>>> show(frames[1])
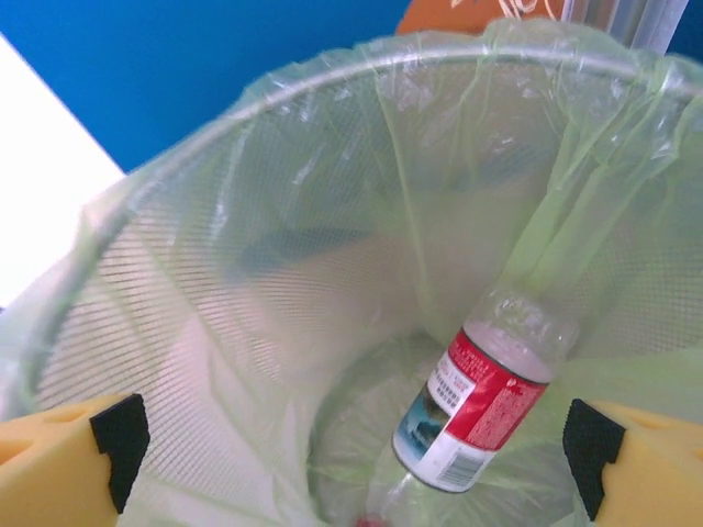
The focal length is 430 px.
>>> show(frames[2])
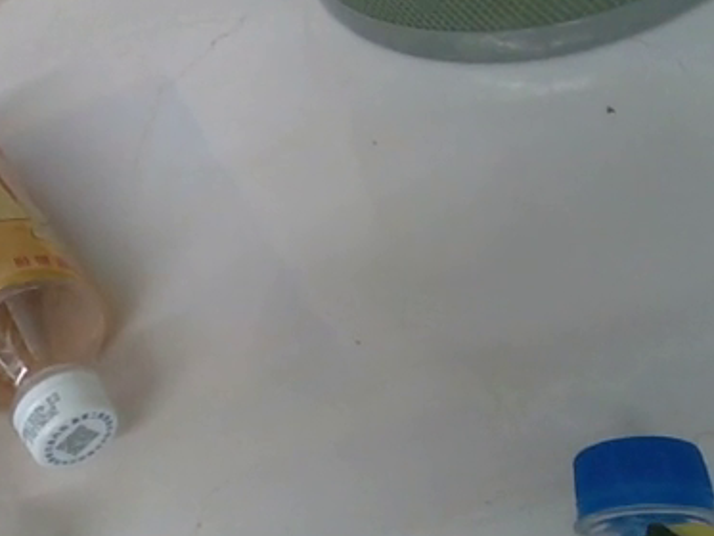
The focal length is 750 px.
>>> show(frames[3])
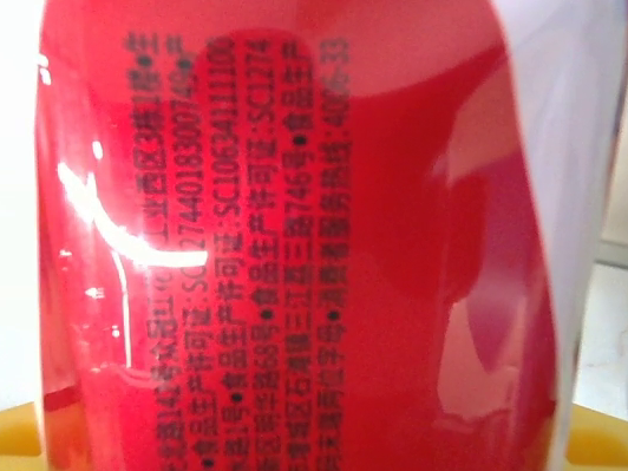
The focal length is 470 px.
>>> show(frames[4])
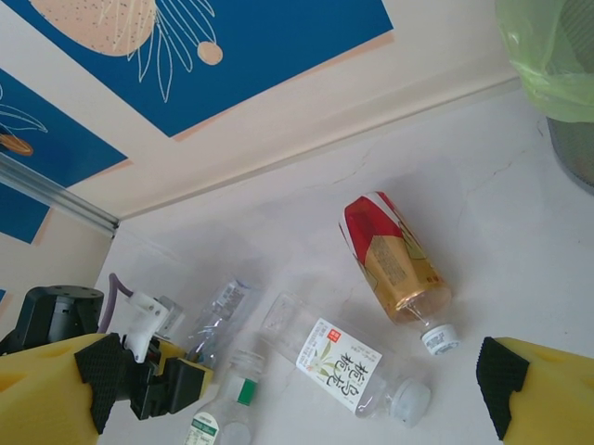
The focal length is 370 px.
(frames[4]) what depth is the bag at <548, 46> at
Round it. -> 22 centimetres
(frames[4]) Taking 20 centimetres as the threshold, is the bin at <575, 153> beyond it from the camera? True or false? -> true
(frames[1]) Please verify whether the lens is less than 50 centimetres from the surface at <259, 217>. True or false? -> true
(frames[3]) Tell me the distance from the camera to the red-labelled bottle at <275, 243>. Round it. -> 5 centimetres
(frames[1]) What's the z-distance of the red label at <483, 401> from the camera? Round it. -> 24 centimetres
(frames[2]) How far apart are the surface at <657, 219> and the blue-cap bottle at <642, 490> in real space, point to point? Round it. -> 11 centimetres
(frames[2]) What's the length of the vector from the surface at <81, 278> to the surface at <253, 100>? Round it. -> 12 centimetres
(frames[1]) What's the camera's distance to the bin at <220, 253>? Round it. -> 21 centimetres
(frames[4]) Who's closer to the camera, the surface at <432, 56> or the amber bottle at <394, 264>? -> the amber bottle at <394, 264>
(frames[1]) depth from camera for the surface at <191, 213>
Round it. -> 19 centimetres
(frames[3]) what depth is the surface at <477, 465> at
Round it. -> 6 centimetres
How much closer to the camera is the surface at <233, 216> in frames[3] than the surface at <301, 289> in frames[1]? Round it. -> 23 centimetres
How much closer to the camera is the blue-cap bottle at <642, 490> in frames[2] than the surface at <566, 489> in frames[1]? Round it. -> 14 centimetres
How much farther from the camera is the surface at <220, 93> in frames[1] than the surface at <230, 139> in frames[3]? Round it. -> 16 centimetres
